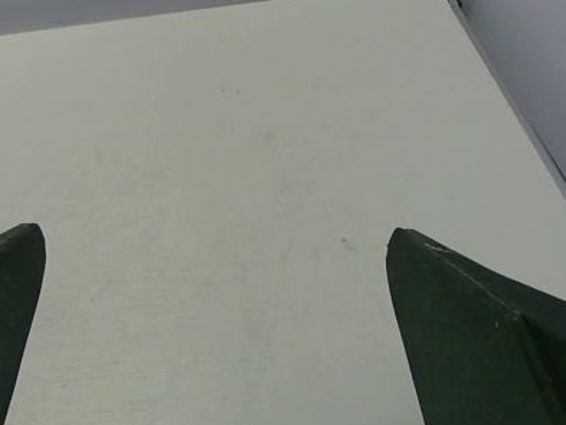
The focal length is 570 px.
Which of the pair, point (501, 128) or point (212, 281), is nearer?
point (212, 281)

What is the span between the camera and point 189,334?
0.418 metres

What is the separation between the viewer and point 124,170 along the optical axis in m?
0.521

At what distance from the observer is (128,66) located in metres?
0.619

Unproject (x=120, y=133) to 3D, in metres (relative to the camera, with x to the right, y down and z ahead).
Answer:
(-0.163, -0.079, 0.552)

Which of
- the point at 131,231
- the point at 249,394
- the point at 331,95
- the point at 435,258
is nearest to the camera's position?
the point at 435,258

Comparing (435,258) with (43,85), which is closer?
(435,258)

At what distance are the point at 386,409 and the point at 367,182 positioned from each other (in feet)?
0.635

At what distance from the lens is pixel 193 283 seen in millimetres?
445

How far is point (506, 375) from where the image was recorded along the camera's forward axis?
3.71 inches

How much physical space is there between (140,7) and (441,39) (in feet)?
1.231

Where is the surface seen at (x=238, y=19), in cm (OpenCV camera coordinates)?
(-5.3, -23.2, 66.4)

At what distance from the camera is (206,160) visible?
0.525 m

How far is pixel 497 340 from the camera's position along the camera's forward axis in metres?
0.096

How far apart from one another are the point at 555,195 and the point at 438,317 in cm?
41.2

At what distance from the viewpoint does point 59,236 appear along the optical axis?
1.561 feet

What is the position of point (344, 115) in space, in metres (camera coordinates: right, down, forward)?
(0.059, -0.094, 0.555)

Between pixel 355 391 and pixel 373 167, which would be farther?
pixel 373 167

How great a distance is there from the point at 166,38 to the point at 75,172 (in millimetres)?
219

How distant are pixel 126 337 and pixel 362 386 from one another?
0.171 m

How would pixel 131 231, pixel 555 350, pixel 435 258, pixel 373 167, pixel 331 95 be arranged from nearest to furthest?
pixel 555 350
pixel 435 258
pixel 131 231
pixel 373 167
pixel 331 95

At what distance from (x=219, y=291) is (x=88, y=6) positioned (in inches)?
18.21

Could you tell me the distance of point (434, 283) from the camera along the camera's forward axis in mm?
122
